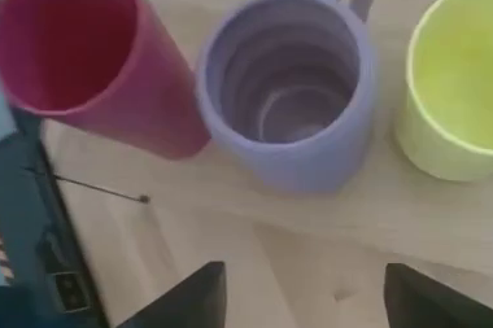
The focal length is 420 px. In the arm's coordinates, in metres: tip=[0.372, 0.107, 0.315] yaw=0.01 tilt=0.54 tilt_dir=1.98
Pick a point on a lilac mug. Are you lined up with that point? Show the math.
Lilac mug: pixel (287, 75)
Going straight down, the gripper lands at: (357, 277)
Error right in the picture ≈ -0.032 m
Error up in the picture ≈ 0.121 m
Picture right, in the arm's axes = (cos(yaw), sin(yaw)) = (cos(0.01), sin(0.01)) = (1.000, 0.010)
Picture up, in the arm's axes = (-sin(yaw), cos(yaw)) = (-0.010, 1.000)
Move = error right × picture right + error up × picture up = -0.032 × (1.000, 0.010) + 0.121 × (-0.010, 1.000) = (-0.033, 0.121) m
Target = tip + move = (0.372, 0.107) + (-0.033, 0.121) = (0.339, 0.228) m
Distance to move = √((-0.033)² + 0.121²) = 0.125 m
Lined up (within 0.02 m)? 0.125 ≥ 0.02, so no
